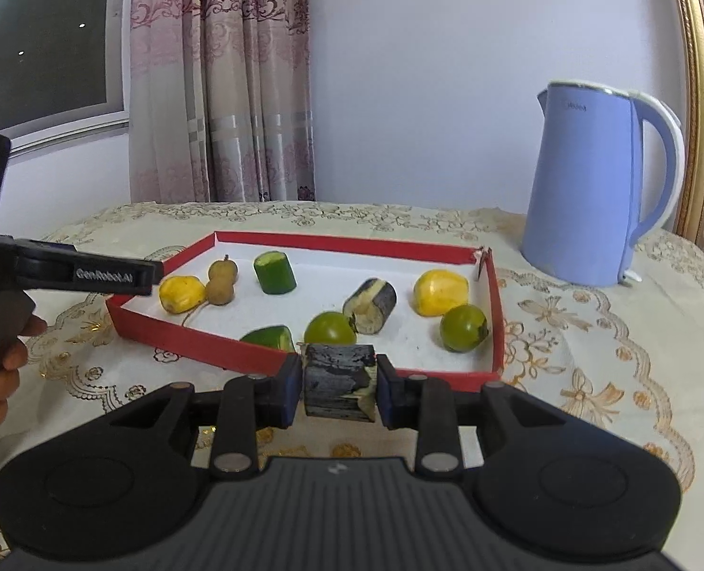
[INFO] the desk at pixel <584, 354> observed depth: 9.5 inches
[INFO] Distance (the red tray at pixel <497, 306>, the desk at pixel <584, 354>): 3.7 inches
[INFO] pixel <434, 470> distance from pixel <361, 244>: 12.9 inches
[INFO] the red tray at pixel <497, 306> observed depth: 9.9 inches
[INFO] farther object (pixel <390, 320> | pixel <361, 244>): pixel <361, 244>
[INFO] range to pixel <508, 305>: 12.5 inches
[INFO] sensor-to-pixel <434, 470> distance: 2.2 inches
